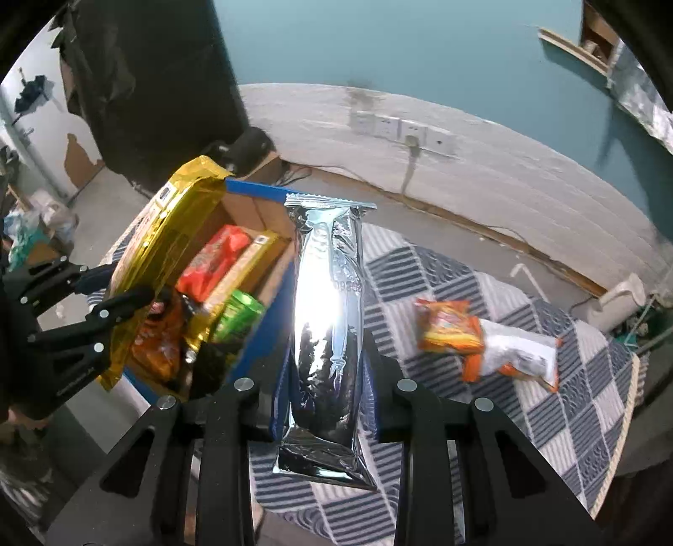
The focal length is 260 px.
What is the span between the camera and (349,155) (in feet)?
2.905

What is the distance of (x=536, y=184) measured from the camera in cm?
54.4

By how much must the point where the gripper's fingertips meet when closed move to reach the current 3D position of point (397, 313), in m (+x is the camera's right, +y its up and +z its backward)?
(0.091, -0.017, -0.192)

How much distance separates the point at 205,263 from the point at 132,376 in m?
0.198

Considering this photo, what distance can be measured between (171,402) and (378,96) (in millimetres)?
820

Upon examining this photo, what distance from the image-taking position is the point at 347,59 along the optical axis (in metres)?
0.561

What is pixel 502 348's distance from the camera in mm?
241

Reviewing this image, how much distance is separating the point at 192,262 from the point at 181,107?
716mm

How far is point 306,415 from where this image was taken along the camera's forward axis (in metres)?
0.093

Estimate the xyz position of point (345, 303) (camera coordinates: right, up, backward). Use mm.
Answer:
(8, -13, -105)

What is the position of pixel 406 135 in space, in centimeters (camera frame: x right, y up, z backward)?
(24.9, 42.2, -69.1)

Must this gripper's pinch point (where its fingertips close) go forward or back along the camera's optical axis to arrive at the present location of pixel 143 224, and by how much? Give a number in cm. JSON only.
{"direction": "forward", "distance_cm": 2.5}

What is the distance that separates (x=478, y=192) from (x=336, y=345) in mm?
827

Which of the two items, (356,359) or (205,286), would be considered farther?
(205,286)

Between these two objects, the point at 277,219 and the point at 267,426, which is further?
the point at 277,219

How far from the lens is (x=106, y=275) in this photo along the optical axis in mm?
155

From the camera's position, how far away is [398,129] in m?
0.689

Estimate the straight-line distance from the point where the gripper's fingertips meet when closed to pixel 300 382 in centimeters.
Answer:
3.6

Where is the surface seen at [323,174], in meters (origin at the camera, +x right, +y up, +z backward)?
(-0.011, 0.408, -1.027)

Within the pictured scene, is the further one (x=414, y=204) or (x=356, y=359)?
(x=414, y=204)

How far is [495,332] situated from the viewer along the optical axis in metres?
0.258

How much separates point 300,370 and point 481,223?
915mm

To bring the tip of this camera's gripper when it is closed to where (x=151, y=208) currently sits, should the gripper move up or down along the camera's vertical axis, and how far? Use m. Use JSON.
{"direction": "up", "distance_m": 0.083}

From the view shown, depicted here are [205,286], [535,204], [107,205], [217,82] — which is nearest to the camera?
[205,286]

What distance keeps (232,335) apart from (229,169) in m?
0.842

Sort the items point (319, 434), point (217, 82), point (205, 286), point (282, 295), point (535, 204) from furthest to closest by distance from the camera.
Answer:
point (217, 82) → point (535, 204) → point (205, 286) → point (282, 295) → point (319, 434)

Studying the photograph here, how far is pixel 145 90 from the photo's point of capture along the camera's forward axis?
52.7 centimetres
